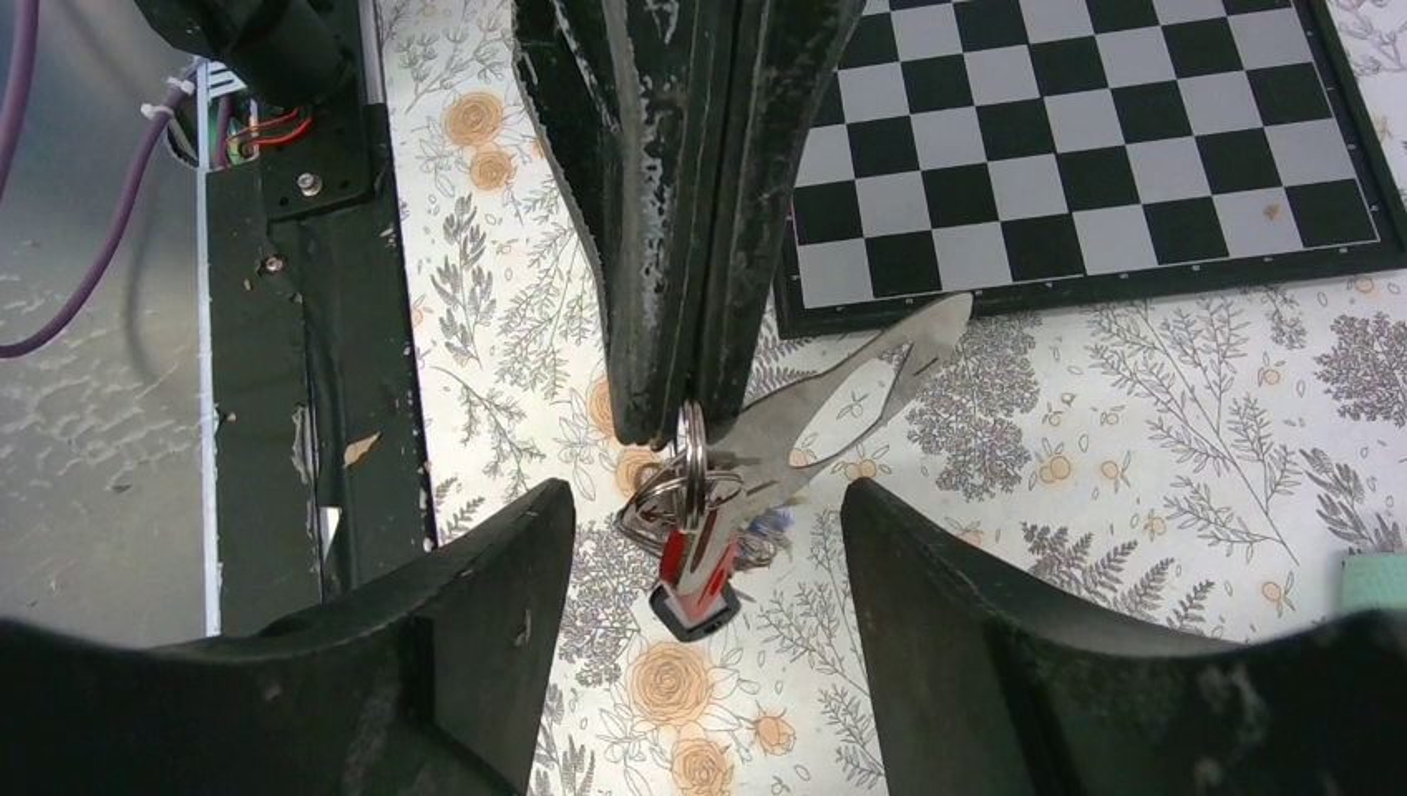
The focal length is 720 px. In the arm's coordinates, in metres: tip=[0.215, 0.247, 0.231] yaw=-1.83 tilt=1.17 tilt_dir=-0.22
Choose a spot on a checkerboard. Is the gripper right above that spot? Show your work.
Checkerboard: at (1077, 150)
Where the gripper would land: (706, 494)
Offset right in the picture ≈ 0.177 m
Offset up in the picture ≈ 0.215 m
Picture right, in the arm's axes = (cos(yaw), sin(yaw)) = (cos(-1.83), sin(-1.83)) = (-0.256, -0.967)
Picture up, in the arm's axes = (-sin(yaw), cos(yaw)) = (0.967, -0.256)
Move = offset right × picture right + offset up × picture up = 0.177 × (-0.256, -0.967) + 0.215 × (0.967, -0.256) = (0.163, -0.226) m
Target = tip + move = (0.215, 0.247) + (0.163, -0.226) = (0.378, 0.021) m
Length of the move = √(0.163² + (-0.226)²) = 0.279 m
Lined up (within 0.02 m)? 0.279 ≥ 0.02, so no
